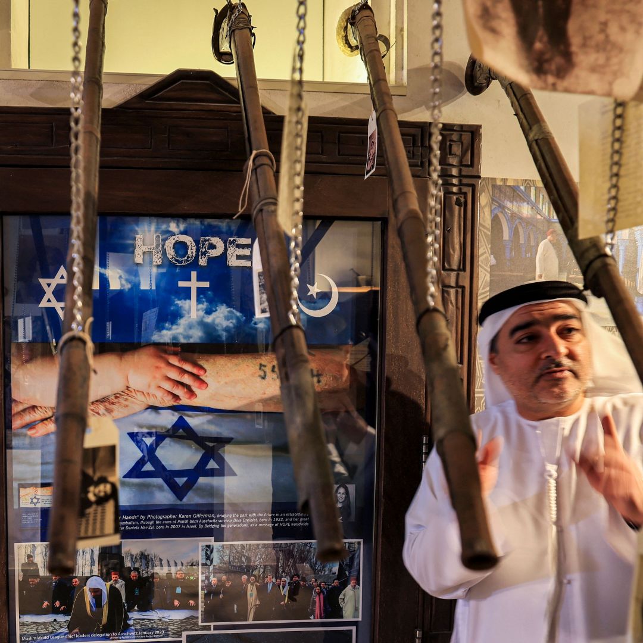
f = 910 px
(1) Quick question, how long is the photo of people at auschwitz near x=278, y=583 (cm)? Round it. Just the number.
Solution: 36
